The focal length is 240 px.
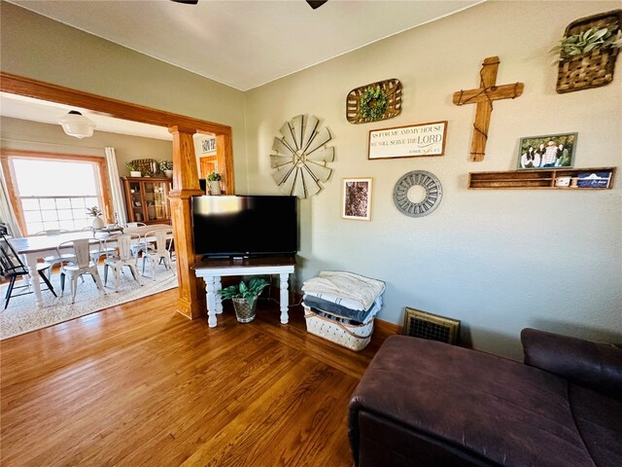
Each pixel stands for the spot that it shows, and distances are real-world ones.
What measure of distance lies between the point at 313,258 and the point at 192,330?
1422mm

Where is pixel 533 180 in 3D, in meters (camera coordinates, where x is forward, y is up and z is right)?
(1.52, 0.33, 1.39)

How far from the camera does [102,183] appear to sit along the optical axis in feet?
16.3

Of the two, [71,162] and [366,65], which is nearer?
[366,65]

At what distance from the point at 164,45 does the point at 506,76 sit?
2538mm

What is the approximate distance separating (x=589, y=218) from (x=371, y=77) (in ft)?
5.75

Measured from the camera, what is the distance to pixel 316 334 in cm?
232

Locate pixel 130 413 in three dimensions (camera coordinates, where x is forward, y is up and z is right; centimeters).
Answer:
(153, -114, -114)

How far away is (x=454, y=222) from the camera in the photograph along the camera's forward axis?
181 centimetres

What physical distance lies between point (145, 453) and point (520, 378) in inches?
77.2

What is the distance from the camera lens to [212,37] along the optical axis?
1.90 metres

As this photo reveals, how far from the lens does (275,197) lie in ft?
8.30

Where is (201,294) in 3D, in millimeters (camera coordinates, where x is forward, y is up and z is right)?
(2729, -681, -1227)

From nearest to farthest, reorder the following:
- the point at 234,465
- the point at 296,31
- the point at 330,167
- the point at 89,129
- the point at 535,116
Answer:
the point at 234,465, the point at 535,116, the point at 296,31, the point at 330,167, the point at 89,129

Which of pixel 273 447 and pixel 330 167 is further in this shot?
pixel 330 167

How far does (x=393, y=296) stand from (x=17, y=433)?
263 cm

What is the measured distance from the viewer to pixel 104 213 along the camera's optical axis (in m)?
5.04

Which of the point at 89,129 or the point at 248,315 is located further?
the point at 89,129

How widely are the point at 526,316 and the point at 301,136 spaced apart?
2.36 metres

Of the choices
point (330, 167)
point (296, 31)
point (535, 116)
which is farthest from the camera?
point (330, 167)

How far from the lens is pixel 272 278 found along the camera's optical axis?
3111mm

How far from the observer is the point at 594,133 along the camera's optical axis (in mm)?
1349

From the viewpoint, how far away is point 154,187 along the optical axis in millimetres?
5512
